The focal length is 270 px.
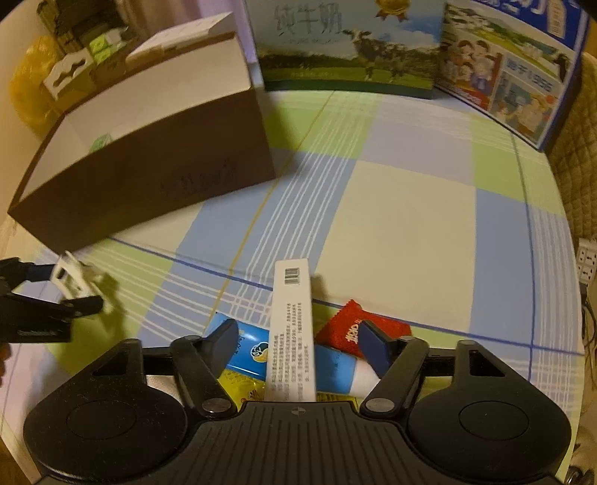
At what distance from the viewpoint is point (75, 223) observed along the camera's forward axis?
259 millimetres

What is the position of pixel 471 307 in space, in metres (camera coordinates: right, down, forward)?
(0.154, 0.044, 0.211)

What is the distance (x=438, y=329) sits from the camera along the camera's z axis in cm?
20.8

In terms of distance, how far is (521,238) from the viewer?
0.764 feet

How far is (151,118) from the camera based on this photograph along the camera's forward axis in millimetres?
405

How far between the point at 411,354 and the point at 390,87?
1.377 feet

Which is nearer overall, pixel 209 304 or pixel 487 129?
pixel 209 304

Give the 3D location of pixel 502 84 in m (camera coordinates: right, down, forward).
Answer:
(0.303, -0.258, 0.267)

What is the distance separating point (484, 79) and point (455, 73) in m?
0.053

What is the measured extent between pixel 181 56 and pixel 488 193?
18.78 inches

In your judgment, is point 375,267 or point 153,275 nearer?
point 375,267

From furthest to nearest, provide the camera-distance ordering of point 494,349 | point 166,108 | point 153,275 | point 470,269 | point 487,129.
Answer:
point 166,108
point 487,129
point 153,275
point 470,269
point 494,349

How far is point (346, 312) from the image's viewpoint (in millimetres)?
214

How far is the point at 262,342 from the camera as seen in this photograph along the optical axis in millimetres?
205

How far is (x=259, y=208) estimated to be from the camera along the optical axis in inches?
11.37

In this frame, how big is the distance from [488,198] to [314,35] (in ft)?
1.041

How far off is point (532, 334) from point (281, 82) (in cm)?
48.0

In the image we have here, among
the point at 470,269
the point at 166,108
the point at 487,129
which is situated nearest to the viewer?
the point at 470,269

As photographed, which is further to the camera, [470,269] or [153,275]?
[153,275]

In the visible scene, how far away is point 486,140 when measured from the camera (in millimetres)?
305

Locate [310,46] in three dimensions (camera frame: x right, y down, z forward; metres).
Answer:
(0.018, -0.309, 0.319)

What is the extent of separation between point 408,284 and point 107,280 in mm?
323

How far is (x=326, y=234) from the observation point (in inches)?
10.40
